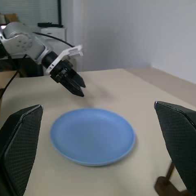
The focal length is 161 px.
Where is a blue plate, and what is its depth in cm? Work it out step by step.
Location: (92, 136)
Edge pixels: (49, 136), (135, 136)
Span in pixels = 135 - 49 = 86 px
Physical span ≈ 18.1 cm
Distance from the camera = focal length × physical span / span in pixels = 161 × 18.1 / 86 = 33.9 cm
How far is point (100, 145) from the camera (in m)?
0.337
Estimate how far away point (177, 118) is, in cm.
7.7
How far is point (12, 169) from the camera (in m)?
0.060
